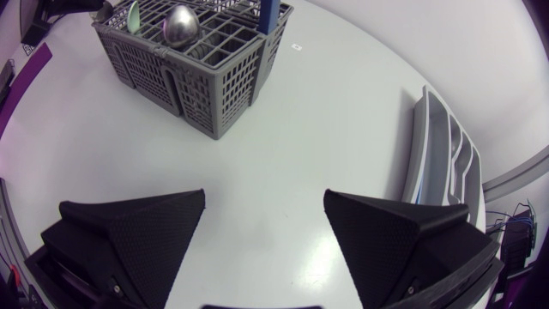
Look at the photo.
Query: between the point at <277, 166> and the point at <232, 10> which is further from camera
Result: the point at <277, 166>
Query: Is the gap between the camera and the point at <356, 69> smaller than 200 mm?
Result: no
Query: How far is the point at <277, 166> away from the point at <162, 215> in millimeters?
Result: approximately 178 mm
Query: From where this photo was taken, how far away is the point at <196, 264> in millimeters?
Result: approximately 169 mm
Query: Find the distance between the point at <251, 207> and the camera. Give it in millimeters.
Result: approximately 207 mm
Query: Depth order question: does the point at <232, 18> come after the point at <162, 215> going away from the camera?
Result: yes
Query: Please estimate how far the point at <232, 10> lies from the point at <251, 207>. Give it in millimeters.
Result: approximately 209 mm
